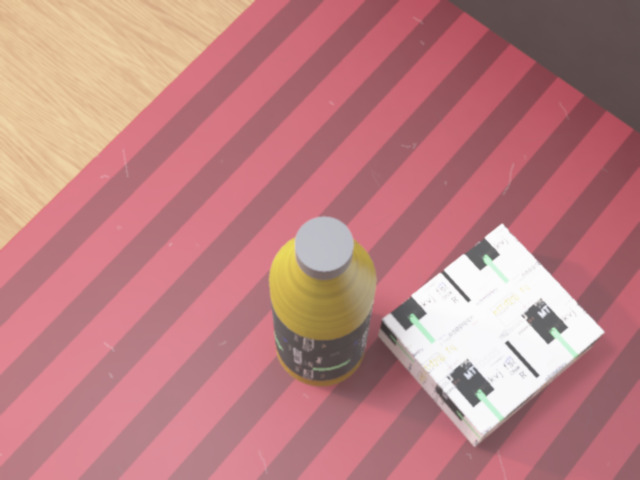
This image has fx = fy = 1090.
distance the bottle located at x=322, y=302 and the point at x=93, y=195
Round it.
25 cm
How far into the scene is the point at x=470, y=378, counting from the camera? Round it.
68 cm
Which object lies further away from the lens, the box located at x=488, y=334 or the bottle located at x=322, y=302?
the box
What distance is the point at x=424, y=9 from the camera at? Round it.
82 cm
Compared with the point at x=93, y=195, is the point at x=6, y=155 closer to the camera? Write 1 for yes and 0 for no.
0
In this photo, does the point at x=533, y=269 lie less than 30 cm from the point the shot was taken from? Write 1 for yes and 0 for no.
0
